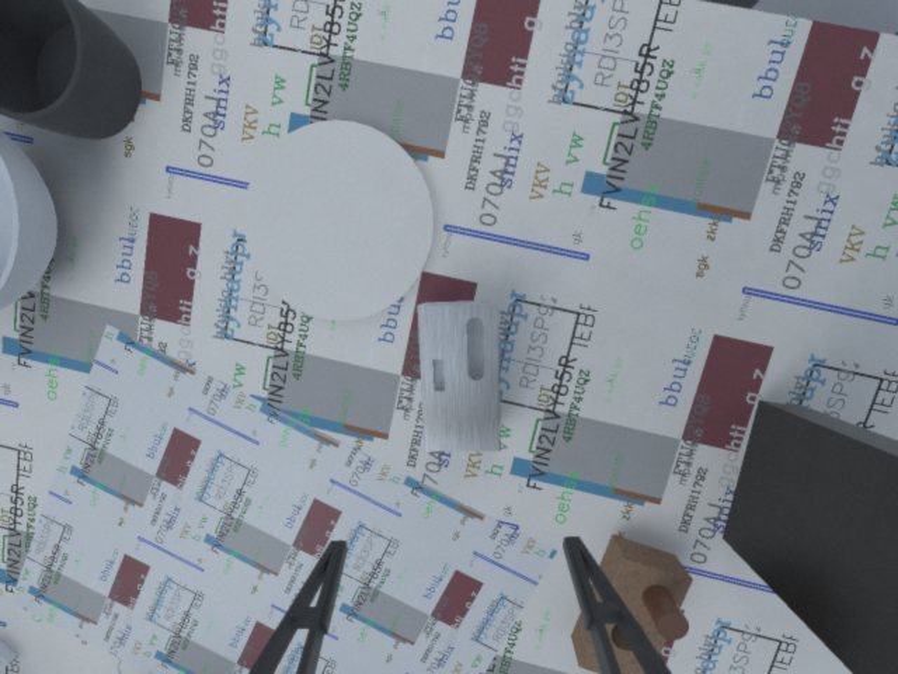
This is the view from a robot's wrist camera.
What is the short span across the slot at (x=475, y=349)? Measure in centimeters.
0.8 centimetres
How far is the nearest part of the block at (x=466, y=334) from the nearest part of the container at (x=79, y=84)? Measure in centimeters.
18.6 centimetres
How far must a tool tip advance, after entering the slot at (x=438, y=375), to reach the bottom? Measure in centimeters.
0.5 centimetres
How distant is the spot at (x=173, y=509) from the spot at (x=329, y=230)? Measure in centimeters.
19.9 centimetres
